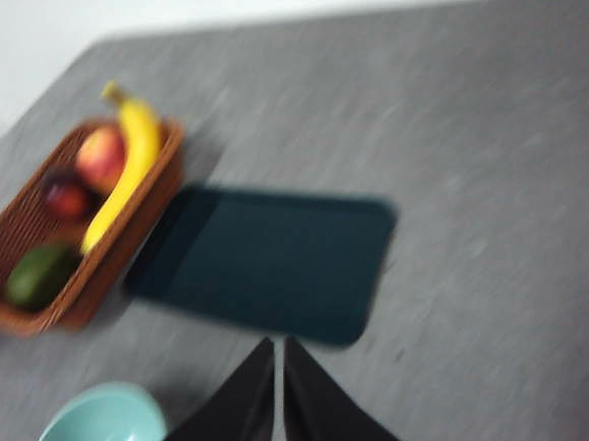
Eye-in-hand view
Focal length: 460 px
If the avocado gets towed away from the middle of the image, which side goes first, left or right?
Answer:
left
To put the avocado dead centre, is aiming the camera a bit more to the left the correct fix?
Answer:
yes
